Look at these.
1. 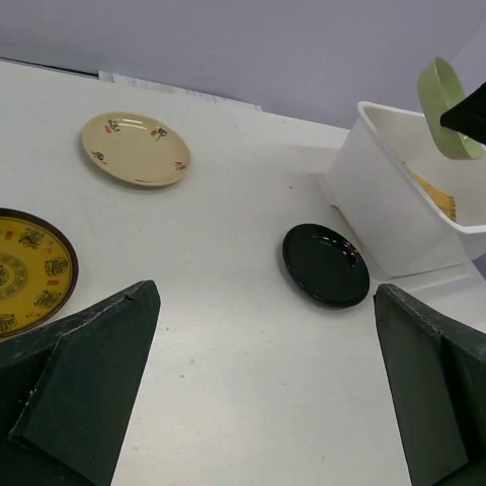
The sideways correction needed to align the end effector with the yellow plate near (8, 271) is 26.5 centimetres to the left.
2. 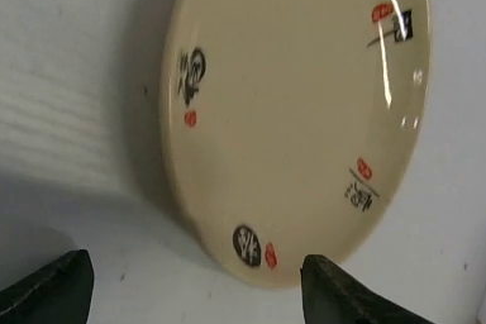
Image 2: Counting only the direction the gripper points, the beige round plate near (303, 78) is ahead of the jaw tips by 7.9 centimetres.
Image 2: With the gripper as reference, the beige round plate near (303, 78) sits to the right.
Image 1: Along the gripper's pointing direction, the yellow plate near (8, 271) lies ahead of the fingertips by 14.5 centimetres.
